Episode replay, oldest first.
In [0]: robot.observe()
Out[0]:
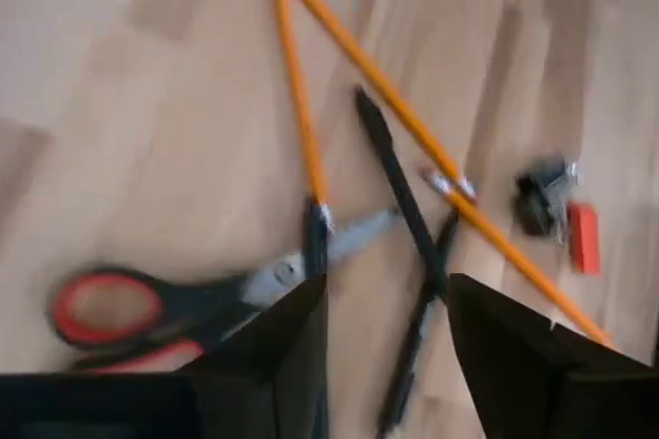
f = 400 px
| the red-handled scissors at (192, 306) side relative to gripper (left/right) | left |
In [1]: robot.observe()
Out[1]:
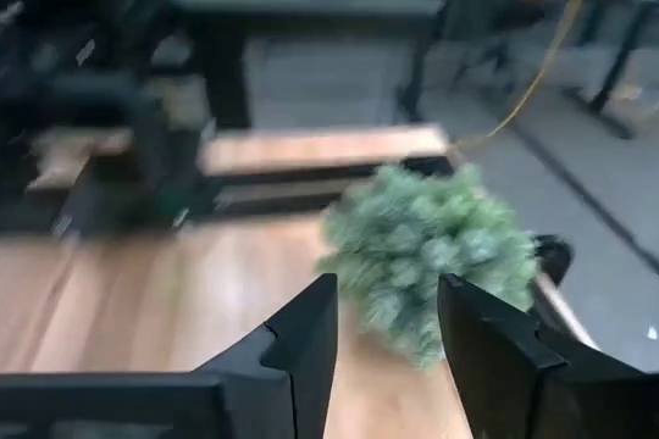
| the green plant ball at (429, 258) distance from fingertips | 0.128 meters |
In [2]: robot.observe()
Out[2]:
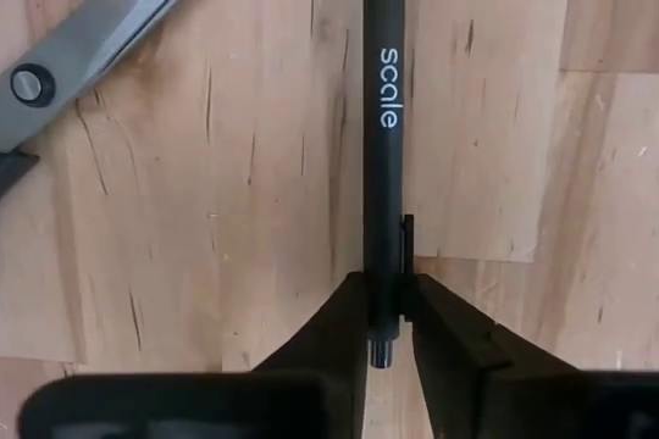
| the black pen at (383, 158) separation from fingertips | 0.037 meters |
